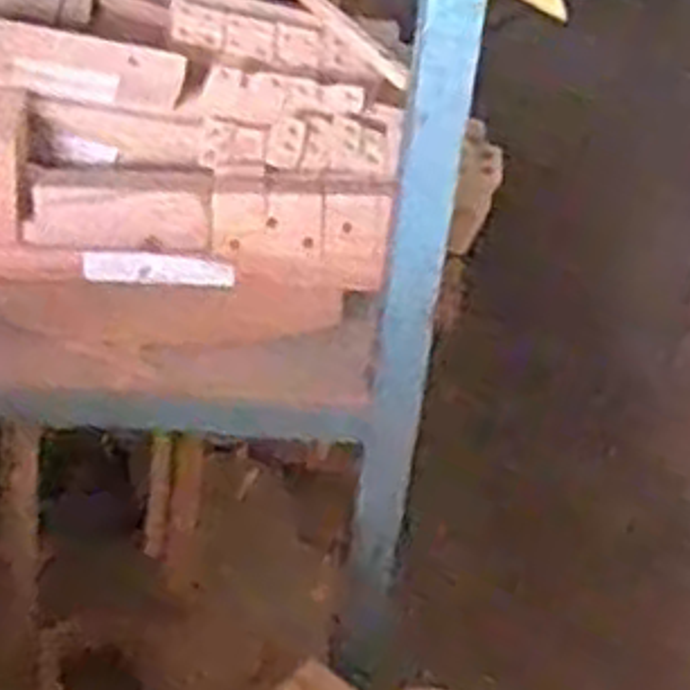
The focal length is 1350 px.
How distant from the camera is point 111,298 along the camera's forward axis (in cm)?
131.7

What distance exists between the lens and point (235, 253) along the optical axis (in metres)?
1.29

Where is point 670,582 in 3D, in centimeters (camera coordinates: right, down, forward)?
(58.5, 42.3, 255.9)

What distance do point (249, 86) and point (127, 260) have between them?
0.22 metres

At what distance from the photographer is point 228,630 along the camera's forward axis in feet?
6.08

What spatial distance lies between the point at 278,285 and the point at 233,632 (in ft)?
2.32

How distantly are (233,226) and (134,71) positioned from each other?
0.611ft

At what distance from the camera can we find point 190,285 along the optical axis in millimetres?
1281

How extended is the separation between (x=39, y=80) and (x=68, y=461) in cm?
57.2

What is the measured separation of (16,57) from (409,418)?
0.52 m

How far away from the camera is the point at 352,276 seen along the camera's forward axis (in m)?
1.31

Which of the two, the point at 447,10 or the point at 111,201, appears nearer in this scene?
the point at 447,10

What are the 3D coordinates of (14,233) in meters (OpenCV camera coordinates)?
(-0.326, -0.109, 1.313)

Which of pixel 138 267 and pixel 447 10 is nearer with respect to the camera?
pixel 447 10

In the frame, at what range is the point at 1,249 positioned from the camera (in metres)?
1.30

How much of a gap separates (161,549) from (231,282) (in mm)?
621

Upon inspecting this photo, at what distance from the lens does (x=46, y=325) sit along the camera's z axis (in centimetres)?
133.8

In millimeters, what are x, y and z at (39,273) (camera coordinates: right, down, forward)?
(-299, -69, 1310)

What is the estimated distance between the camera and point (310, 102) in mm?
1345

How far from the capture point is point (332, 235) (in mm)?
1290
